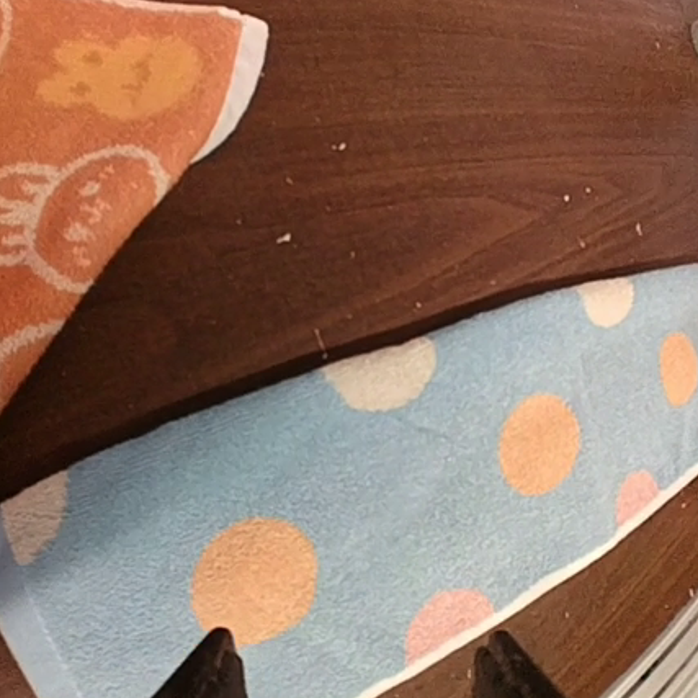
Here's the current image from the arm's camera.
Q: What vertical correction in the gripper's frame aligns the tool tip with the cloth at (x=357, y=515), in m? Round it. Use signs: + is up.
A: -0.04
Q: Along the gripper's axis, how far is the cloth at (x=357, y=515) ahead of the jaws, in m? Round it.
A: 0.09
